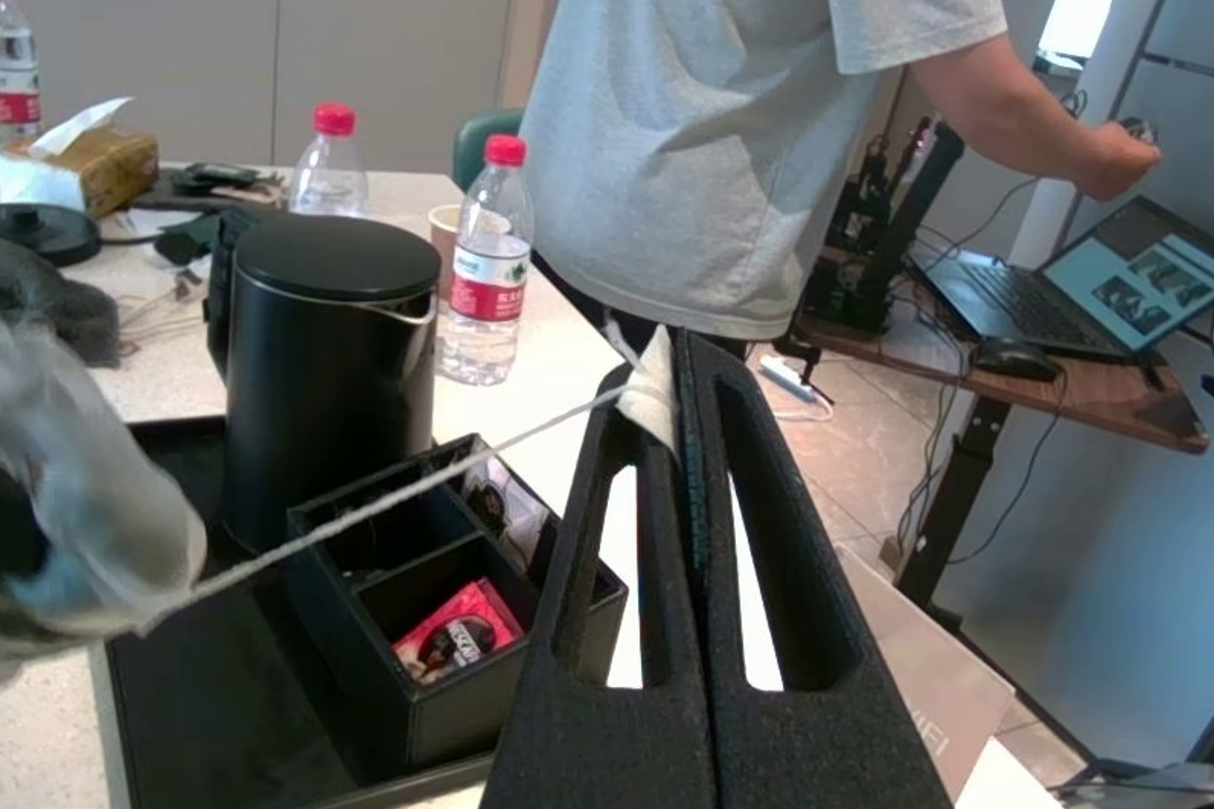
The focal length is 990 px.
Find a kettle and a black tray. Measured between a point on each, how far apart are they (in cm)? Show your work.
Kettle: at (325, 364), depth ≈ 55.1 cm
Black tray: at (226, 747), depth ≈ 48.3 cm
Difference across the image ≈ 19.4 cm
Depth difference = 55.1 - 48.3 = 6.8 cm
Total distance = √(difference across the image² + depth difference²) = √(19.4² + 6.8²) = 20.6 cm
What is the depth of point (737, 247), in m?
1.091
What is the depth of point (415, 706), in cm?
45.1
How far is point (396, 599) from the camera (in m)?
0.524
